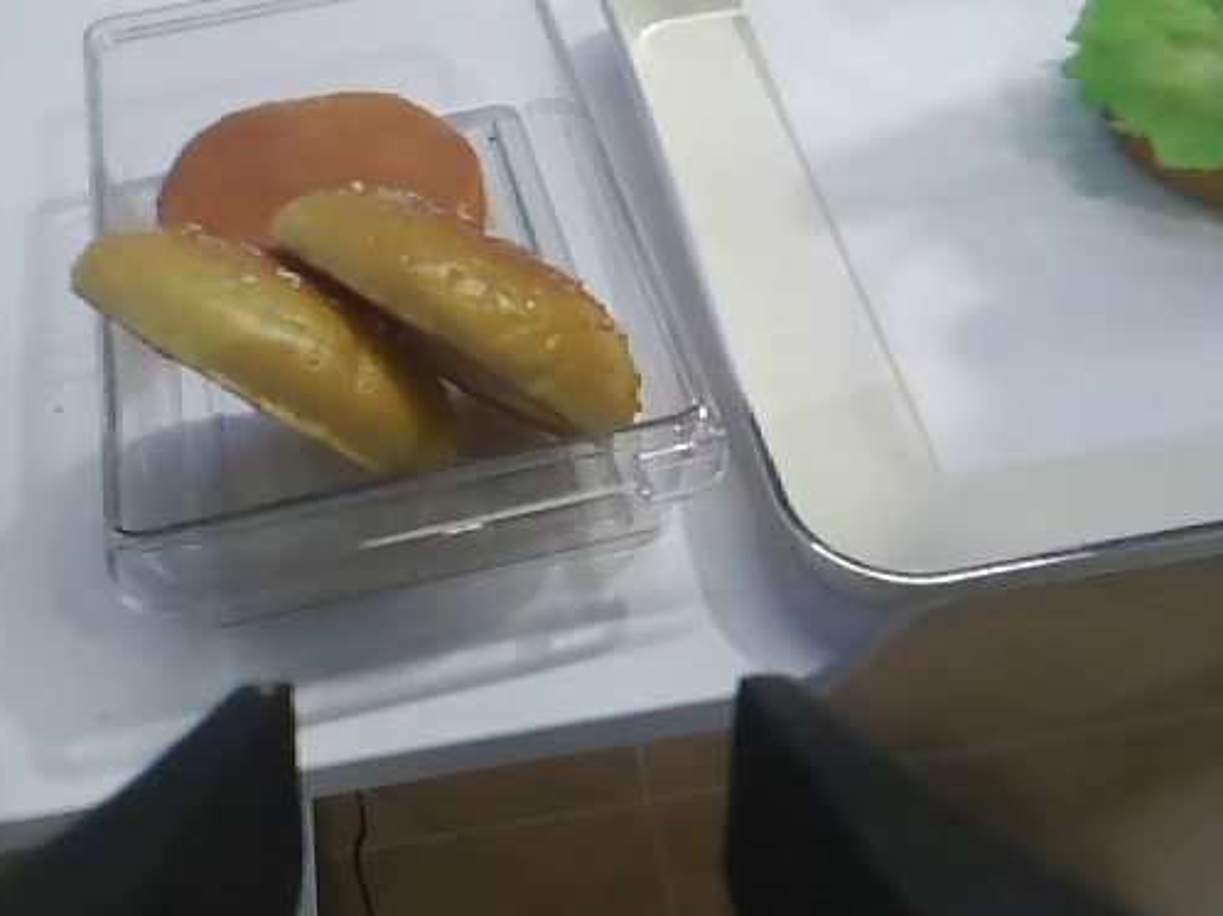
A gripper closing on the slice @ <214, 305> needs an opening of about 3 cm.
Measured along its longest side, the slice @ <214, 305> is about 9 cm.
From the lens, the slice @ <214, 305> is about 24 cm away.
